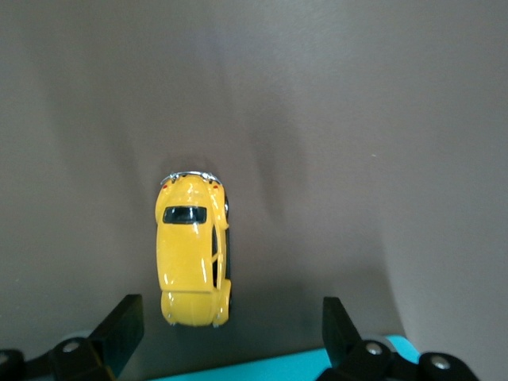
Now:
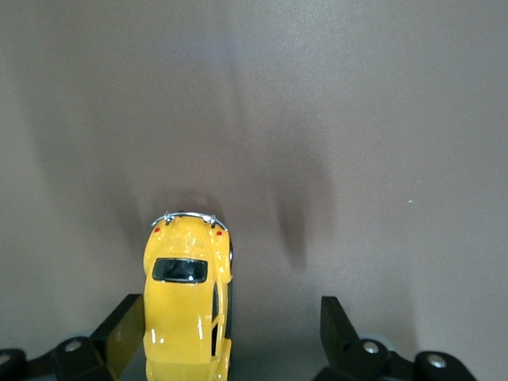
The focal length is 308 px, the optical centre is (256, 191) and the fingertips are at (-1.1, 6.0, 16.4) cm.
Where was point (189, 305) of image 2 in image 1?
[193, 242]
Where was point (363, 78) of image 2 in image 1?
[328, 54]
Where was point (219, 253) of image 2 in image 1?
[216, 203]
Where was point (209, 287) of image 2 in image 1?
[208, 228]
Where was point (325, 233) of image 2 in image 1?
[302, 187]
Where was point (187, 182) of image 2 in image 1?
[188, 148]
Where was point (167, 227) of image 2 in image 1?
[173, 184]
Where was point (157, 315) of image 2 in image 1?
[168, 252]
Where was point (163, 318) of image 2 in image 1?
[172, 254]
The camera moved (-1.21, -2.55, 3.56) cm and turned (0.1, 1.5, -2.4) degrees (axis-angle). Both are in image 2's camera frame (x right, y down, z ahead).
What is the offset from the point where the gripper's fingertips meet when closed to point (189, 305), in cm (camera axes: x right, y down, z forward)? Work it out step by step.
In image 1: (193, 242)
Lens distortion: small
Corrected for the turn = (193, 242) rotated by (-0.1, -1.5, 2.4) degrees = (182, 240)
Parallax in y = 240 - 305 = -65 px
Pixels from centre = 240 - 191 = 49 px
Depth = (focal length × move down - pixels from centre × move ahead) / parallax = (308 × (-2.55) - 49 × 3.56) / (-65) = (-785.4 - 174.44) / (-65) = -959.84 / (-65) = 14.8 cm
Right of the camera = (x - centre x) × depth / focal length = (189 - 256) × 14.8 / 308 = -3.2 cm
Down from the camera = (y - centre y) × depth / focal length = (305 - 191) × 14.8 / 308 = 5.5 cm
From the fingertips = (right, down, depth) - fingertips = (-3.2, 5.5, 14.8) - (-1.1, 6.0, 16.4) = (-2.1, -0.5, -1.6) cm
Is that point where the fingertips would close? maybe
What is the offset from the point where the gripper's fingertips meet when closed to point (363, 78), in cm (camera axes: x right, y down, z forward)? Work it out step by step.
In image 1: (328, 54)
Lens distortion: small
Corrected for the turn = (328, 54) rotated by (-0.1, -1.5, 2.4) degrees = (325, 58)
Parallax in x = 325 - 363 = -38 px
Pixels from centre = 325 - 256 = 69 px
Depth = (focal length × move right - pixels from centre × move ahead) / parallax = (308 × (-1.21) - 69 × 3.56) / (-38) = (-372.68 - 245.64) / (-38) = -618.32 / (-38) = 16.3 cm
Right of the camera = (x - centre x) × depth / focal length = (363 - 256) × 16.3 / 308 = 5.7 cm
Down from the camera = (y - centre y) × depth / focal length = (78 - 191) × 16.3 / 308 = -6.0 cm
From the fingertips = (right, down, depth) - fingertips = (5.7, -6.0, 16.3) - (-1.1, 6.0, 16.4) = (6.8, -12.0, -0.1) cm
Is that point where the fingertips would close? no
